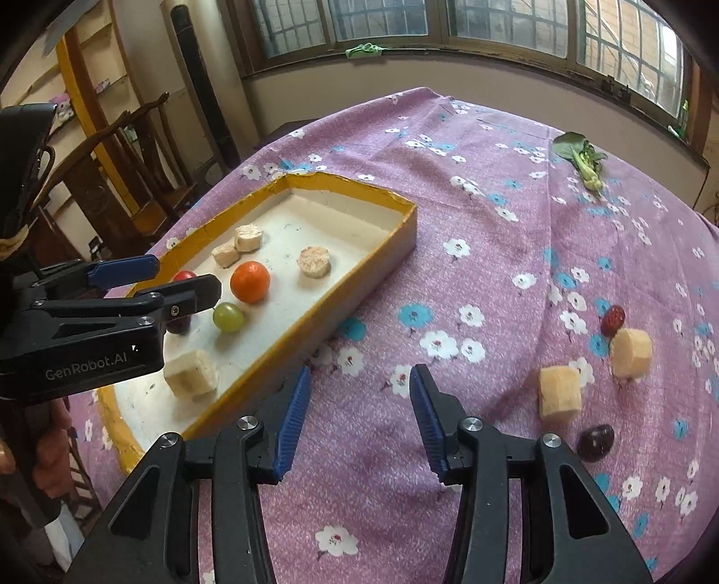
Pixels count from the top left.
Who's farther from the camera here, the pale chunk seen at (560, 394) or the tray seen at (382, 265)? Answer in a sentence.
Of the pale chunk seen at (560, 394) and the tray seen at (382, 265), the one farther from the camera is the tray.
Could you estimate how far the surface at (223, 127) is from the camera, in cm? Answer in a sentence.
The surface at (223, 127) sits 138.6 centimeters from the camera.
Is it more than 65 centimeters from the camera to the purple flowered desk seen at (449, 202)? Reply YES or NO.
NO
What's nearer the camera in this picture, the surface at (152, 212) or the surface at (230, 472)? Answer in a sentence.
When the surface at (152, 212) and the surface at (230, 472) are compared by distance to the camera, the closer is the surface at (230, 472).
